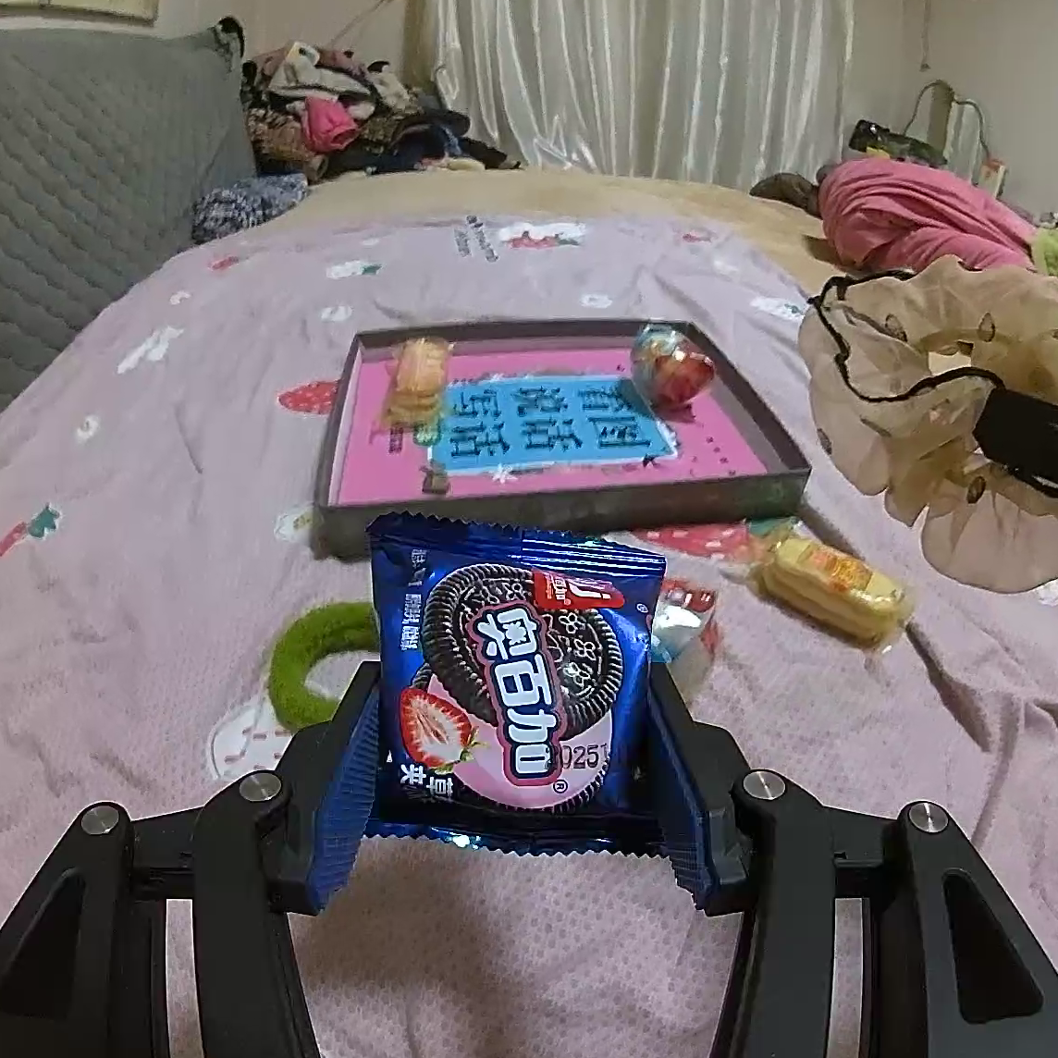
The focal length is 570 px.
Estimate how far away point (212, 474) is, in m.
0.35
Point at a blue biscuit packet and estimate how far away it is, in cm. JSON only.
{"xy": [514, 638], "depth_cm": 11.0}
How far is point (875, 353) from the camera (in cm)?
12.9
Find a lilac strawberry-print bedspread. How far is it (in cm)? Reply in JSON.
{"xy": [67, 626], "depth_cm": 24.2}
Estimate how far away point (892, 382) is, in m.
0.12
